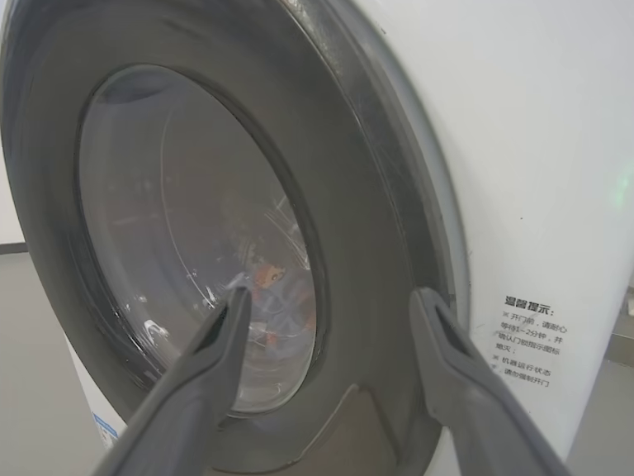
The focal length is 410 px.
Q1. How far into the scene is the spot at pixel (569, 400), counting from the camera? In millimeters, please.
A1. 188

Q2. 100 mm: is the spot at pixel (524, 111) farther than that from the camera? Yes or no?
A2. Yes.

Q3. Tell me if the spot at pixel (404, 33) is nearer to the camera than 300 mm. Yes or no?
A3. Yes.

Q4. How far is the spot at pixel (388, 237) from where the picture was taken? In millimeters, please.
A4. 167

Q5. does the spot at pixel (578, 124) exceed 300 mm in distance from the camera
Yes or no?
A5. No.

